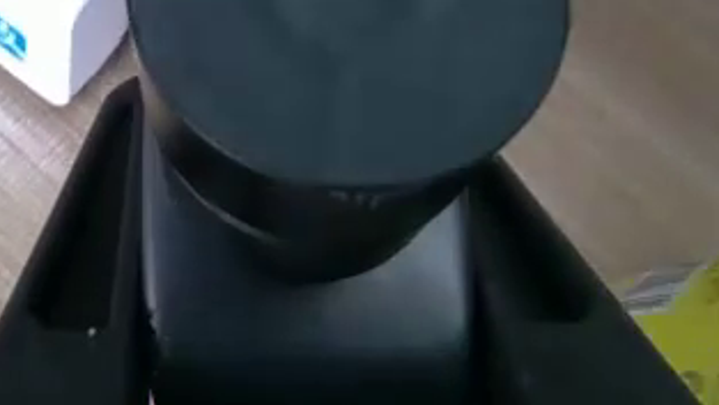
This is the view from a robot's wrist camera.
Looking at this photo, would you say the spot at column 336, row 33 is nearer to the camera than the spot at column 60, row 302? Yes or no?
Yes.
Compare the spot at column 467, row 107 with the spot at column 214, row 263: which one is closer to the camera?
The spot at column 467, row 107.
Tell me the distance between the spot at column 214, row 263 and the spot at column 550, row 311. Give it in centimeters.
4.0cm.
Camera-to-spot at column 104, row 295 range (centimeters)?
8.5cm.
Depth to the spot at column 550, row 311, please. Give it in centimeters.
9.5cm.
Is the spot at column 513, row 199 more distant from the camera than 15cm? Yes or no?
No.
